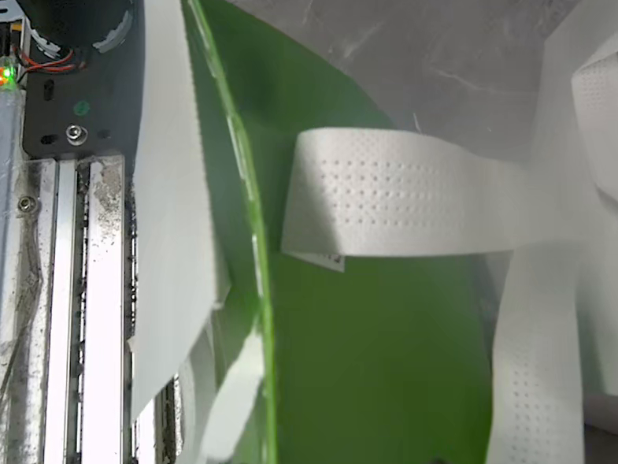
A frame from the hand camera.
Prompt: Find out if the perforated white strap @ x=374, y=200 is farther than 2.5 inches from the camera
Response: Yes

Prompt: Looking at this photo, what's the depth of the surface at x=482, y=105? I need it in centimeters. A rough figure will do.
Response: ~38 centimeters

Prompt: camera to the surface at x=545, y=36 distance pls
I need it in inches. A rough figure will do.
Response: ~16 inches

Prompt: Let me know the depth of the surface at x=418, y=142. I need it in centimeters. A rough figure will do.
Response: ~11 centimeters

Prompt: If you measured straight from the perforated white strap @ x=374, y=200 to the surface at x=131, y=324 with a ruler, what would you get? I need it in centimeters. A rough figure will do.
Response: ~27 centimeters

